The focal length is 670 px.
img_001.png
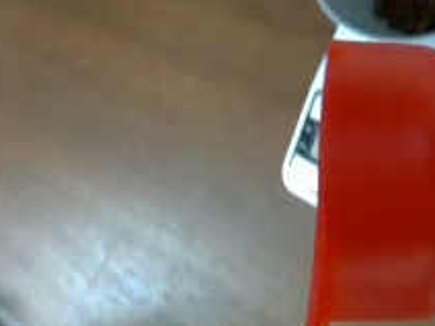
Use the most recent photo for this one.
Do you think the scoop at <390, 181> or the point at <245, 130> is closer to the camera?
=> The scoop at <390, 181>
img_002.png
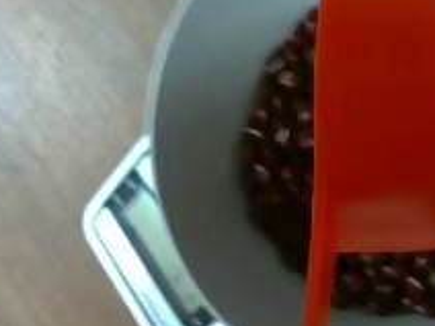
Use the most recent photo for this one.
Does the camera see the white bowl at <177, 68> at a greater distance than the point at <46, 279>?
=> No
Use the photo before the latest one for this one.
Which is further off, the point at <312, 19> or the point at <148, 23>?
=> The point at <148, 23>
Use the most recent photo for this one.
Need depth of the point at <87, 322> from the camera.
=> 31.6 centimeters
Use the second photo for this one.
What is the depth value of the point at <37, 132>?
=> 33.0 centimeters
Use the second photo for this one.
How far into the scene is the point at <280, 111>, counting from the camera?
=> 19.6 centimeters
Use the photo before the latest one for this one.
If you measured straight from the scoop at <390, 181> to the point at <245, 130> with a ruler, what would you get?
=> 33.2 centimeters
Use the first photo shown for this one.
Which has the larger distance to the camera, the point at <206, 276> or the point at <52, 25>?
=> The point at <52, 25>
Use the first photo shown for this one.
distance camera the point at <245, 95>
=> 44.7 centimeters
